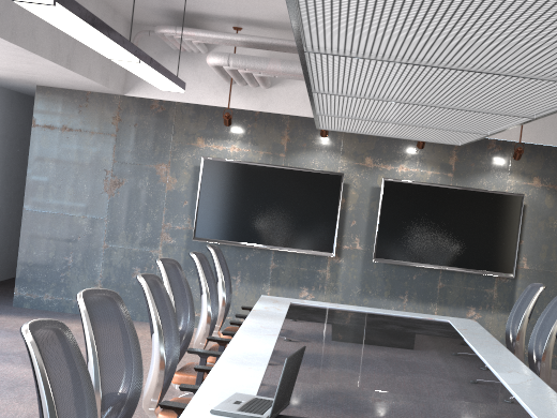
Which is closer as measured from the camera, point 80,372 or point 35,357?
point 35,357

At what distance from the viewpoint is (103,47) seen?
19.6 ft

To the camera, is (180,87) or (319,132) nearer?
(180,87)

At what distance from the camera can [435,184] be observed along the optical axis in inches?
418

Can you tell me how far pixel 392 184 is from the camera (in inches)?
419

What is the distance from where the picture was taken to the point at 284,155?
35.6 feet

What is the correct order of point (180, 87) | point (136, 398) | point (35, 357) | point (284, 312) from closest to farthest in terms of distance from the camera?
point (35, 357)
point (136, 398)
point (284, 312)
point (180, 87)

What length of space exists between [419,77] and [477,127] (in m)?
2.42

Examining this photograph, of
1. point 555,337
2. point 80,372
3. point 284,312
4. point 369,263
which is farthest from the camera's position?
point 369,263

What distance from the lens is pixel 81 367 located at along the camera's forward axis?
3.49 metres

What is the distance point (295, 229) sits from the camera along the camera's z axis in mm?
10723

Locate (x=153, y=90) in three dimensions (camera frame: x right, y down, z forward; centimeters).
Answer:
(-141, -134, 1091)

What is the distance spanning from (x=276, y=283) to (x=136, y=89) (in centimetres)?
272

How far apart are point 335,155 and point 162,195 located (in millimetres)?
2029

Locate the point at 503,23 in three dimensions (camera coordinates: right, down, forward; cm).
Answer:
(70, -58, 294)

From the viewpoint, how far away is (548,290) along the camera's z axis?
10702mm

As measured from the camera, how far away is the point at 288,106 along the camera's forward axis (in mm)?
10828

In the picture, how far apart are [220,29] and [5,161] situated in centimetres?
399

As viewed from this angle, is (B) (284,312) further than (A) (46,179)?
No

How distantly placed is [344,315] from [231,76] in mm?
3402

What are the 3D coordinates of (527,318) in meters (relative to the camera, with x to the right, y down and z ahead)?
(2.04, 0.90, 7.65)

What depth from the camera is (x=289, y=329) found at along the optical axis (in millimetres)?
6576

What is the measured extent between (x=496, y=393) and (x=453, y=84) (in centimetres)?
171
